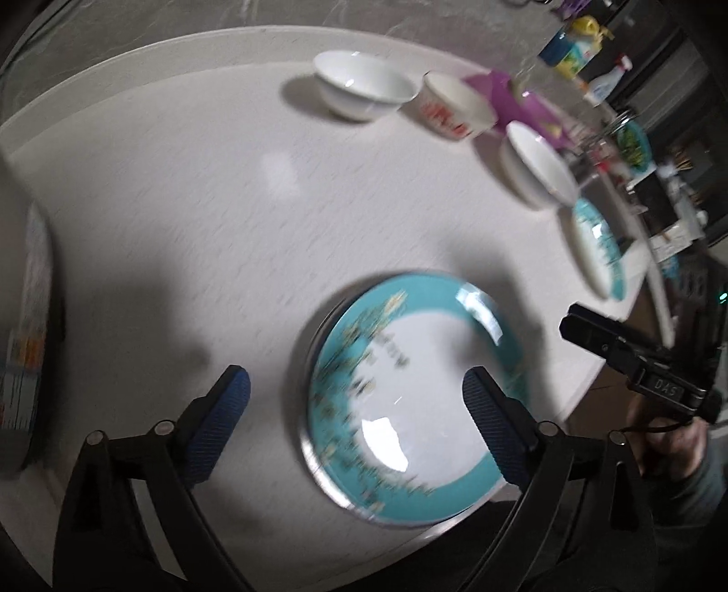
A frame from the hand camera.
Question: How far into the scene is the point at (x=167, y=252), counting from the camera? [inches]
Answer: 7.9 in

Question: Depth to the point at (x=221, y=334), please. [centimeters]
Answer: 20.1 cm

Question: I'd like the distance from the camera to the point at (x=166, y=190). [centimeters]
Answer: 21.2 cm

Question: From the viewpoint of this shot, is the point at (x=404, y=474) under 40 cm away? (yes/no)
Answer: Yes

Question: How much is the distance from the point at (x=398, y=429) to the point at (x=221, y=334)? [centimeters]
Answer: 16.1 cm

